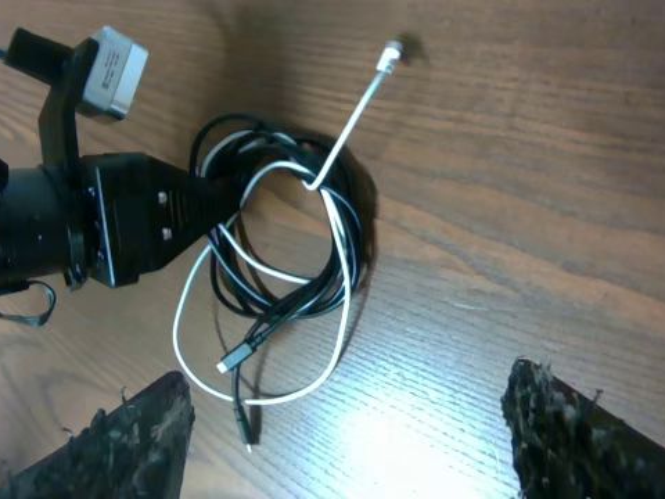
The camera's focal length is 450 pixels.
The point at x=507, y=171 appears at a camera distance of 23 cm.
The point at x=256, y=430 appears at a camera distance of 31 cm.
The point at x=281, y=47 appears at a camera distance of 30 cm.
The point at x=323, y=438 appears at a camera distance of 28 cm.
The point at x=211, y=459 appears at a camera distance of 32 cm.
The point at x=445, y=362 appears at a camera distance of 25 cm.
